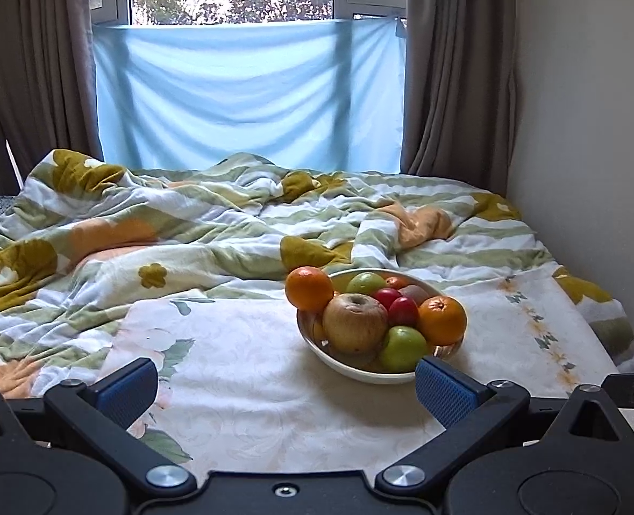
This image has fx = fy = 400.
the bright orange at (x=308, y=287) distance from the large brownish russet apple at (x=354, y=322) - 7 centimetres
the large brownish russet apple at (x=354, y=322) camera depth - 40 centimetres
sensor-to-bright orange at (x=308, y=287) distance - 43 centimetres
